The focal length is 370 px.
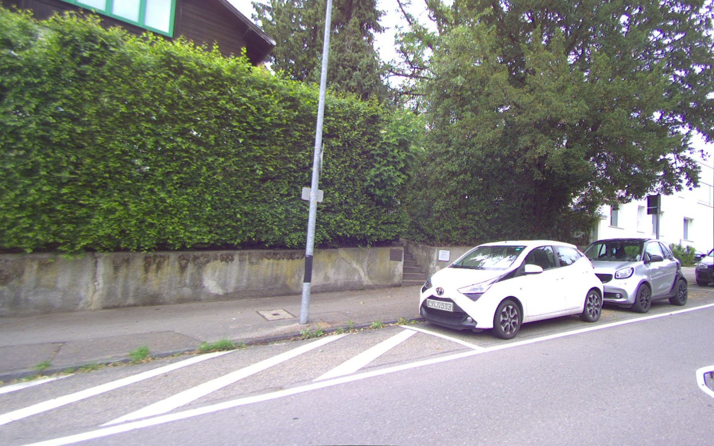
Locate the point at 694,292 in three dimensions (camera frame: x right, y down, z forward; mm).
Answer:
(8609, 1658, 9410)

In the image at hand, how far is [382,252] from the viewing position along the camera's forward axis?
9934 mm

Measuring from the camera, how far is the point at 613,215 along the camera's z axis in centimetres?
2634

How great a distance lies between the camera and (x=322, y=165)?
845 centimetres

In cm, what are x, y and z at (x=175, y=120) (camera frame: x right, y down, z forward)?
(-340, -187, 677)

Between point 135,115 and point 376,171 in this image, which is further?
point 376,171

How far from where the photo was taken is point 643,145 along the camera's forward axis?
9.91 meters

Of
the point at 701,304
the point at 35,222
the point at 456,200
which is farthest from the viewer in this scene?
the point at 456,200

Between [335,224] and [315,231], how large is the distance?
53 cm

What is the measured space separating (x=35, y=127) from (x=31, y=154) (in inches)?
16.4

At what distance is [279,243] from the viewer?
341 inches

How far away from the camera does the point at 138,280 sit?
7.06m

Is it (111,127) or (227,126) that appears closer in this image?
(111,127)

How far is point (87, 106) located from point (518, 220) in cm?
1228

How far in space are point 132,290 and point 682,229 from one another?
135 feet

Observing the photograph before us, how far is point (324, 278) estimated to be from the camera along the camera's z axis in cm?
906

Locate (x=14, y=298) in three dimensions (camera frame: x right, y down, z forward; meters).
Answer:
(-5.80, 1.17, 6.15)

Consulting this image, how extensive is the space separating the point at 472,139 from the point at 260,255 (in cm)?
582

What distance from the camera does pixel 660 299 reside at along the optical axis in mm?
8510

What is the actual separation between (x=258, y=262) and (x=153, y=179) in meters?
2.63

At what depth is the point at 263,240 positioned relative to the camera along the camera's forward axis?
27.6 ft

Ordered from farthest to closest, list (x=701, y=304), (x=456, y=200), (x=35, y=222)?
1. (x=456, y=200)
2. (x=701, y=304)
3. (x=35, y=222)

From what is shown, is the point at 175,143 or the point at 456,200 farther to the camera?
the point at 456,200
